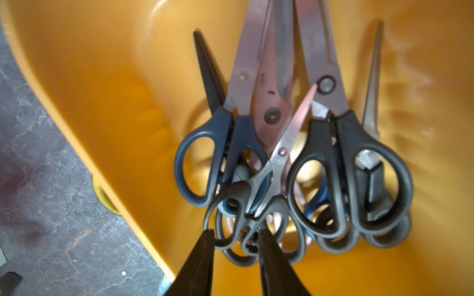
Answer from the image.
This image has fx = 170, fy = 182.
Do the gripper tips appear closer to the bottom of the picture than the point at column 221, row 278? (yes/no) No
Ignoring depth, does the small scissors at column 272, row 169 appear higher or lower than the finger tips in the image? Higher
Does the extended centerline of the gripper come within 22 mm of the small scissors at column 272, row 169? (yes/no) No
